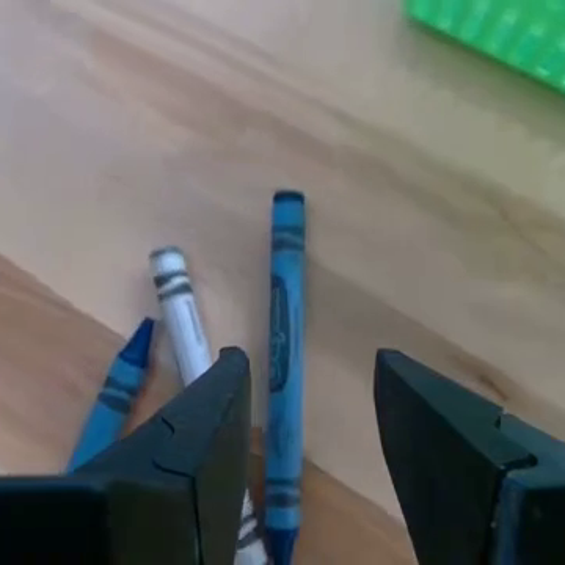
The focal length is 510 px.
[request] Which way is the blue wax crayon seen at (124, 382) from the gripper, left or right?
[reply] left
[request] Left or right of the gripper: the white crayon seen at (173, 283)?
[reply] left
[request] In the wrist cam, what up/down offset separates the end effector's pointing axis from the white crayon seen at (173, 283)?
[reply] up: 0.010 metres
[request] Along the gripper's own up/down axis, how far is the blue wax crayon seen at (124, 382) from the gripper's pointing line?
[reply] down: 0.013 metres
